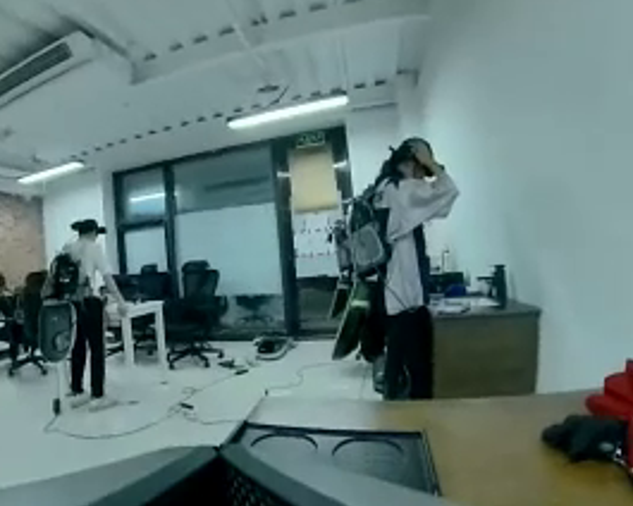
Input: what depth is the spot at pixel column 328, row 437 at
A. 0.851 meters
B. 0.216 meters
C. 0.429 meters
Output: C
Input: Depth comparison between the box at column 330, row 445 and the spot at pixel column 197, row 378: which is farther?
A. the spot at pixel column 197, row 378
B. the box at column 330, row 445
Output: A
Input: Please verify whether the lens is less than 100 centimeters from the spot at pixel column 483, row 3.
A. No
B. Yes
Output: A
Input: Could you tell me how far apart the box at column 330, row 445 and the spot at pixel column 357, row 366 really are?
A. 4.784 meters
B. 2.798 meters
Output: B
